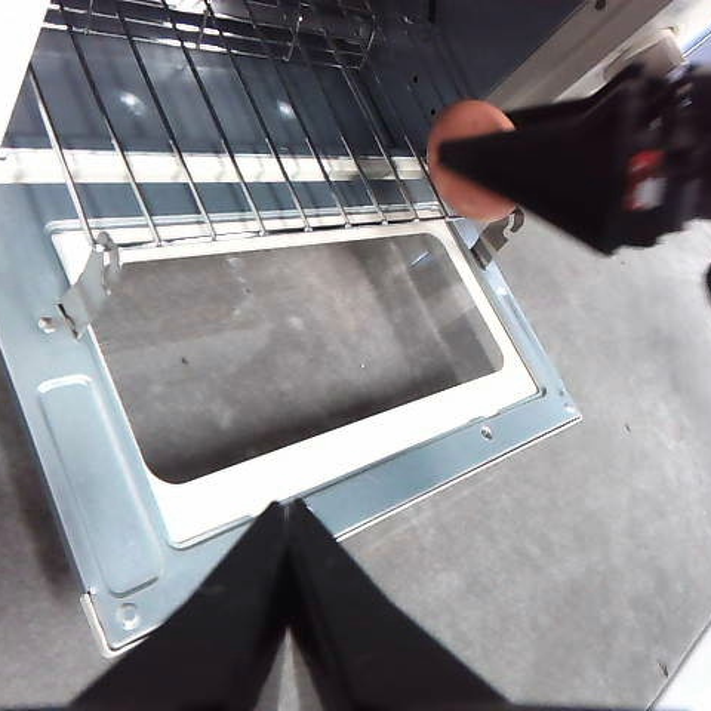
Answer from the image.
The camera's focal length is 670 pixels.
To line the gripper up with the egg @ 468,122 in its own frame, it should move 0.081 metres right and 0.063 metres up.
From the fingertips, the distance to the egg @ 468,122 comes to 0.245 metres.
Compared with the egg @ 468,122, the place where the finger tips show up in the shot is lower.
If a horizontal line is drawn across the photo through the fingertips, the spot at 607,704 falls below it.
